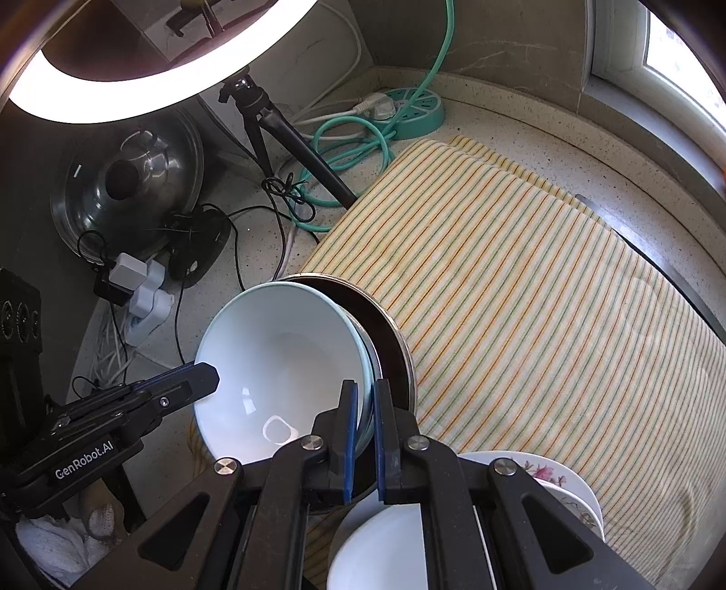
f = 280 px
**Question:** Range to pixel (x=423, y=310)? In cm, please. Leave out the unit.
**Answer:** 21.2

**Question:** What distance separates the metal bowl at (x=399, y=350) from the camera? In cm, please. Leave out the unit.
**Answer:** 14.4

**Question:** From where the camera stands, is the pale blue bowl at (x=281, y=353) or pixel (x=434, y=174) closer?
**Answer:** pale blue bowl at (x=281, y=353)

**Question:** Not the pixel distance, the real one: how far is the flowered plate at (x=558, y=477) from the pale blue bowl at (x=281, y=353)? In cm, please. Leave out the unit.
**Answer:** 19.6

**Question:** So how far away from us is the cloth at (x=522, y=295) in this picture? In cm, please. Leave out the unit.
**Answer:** 19.1

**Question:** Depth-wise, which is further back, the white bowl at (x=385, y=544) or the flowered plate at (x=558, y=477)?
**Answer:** white bowl

